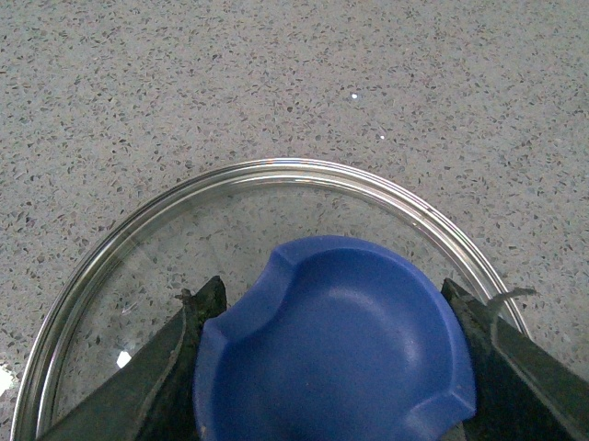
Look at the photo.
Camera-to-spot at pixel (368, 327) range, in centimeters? 8.2 centimetres
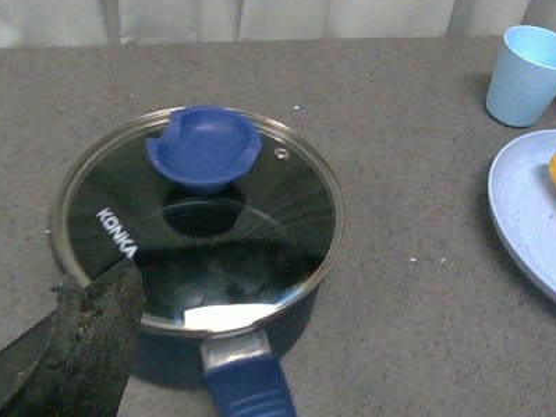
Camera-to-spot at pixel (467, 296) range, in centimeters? 41.2 centimetres
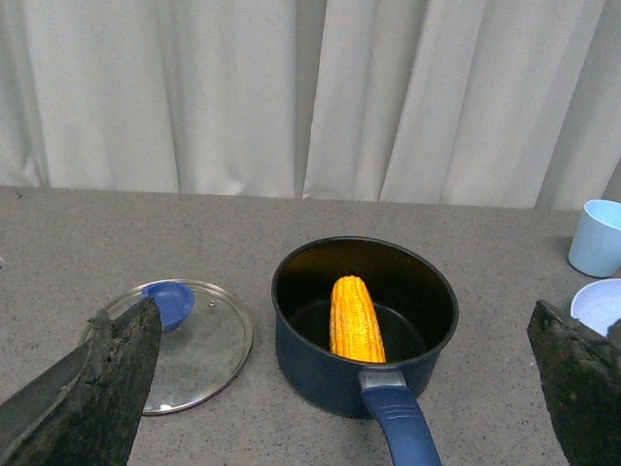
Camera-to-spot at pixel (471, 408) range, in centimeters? 41.0 centimetres
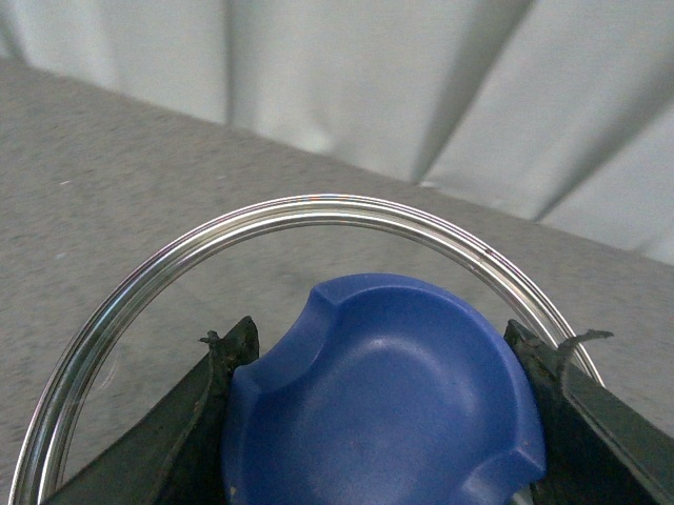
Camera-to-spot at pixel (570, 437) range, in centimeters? 7.5 centimetres
